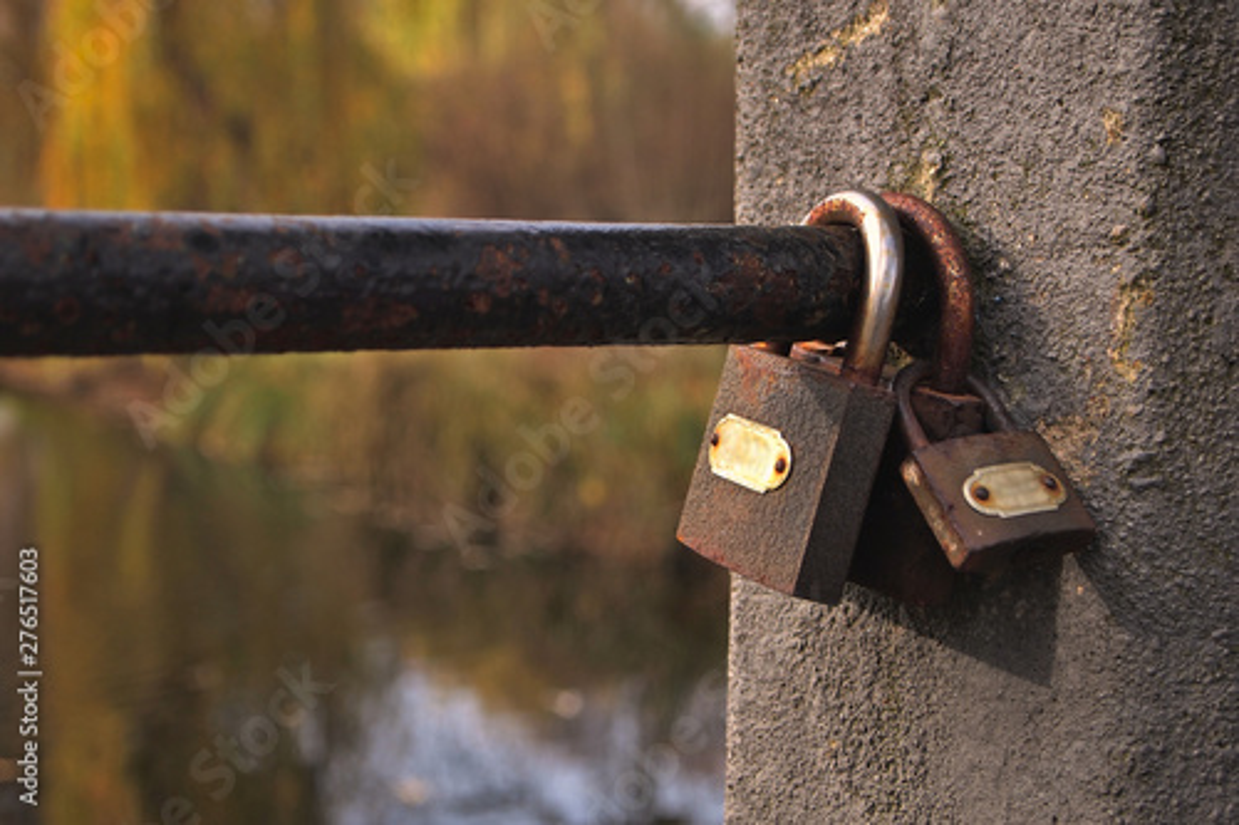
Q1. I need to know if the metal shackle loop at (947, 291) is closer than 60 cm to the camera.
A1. yes

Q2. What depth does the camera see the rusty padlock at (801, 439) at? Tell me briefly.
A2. 42 cm from the camera.

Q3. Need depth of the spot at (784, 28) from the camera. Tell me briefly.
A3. About 48 cm.

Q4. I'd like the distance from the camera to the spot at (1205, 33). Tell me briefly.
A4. Roughly 40 cm.

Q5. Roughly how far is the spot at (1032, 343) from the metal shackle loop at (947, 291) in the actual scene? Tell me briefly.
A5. 2 cm or so.

